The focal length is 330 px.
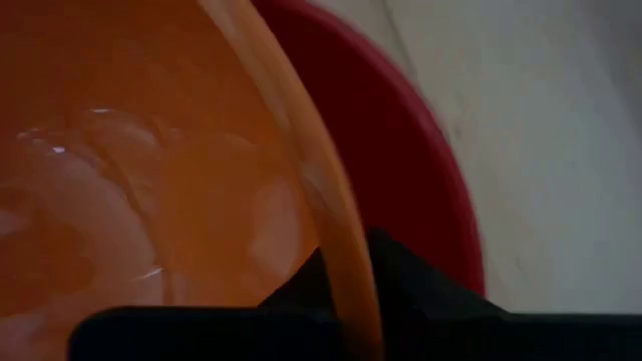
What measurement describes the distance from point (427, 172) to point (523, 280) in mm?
146

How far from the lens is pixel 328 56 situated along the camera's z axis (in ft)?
0.41

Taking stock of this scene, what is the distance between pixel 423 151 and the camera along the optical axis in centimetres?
12.0

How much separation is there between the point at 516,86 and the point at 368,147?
0.15 m

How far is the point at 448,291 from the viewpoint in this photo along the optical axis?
2.54 inches

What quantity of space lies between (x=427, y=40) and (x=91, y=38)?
0.664ft

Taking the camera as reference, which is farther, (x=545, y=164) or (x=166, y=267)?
(x=545, y=164)

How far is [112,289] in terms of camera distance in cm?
13.8

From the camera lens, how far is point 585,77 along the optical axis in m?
0.22

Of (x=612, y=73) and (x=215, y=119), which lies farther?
(x=612, y=73)

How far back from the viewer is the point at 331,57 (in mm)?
125

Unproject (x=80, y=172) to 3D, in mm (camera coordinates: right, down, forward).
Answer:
(-104, -4, 138)

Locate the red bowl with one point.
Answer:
(401,171)

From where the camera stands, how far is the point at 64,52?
0.13 metres

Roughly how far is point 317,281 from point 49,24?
0.14 m

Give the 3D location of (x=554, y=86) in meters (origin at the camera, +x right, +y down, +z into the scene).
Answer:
(0.155, -0.065, 0.219)

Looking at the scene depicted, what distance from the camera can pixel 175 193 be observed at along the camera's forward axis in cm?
14.1
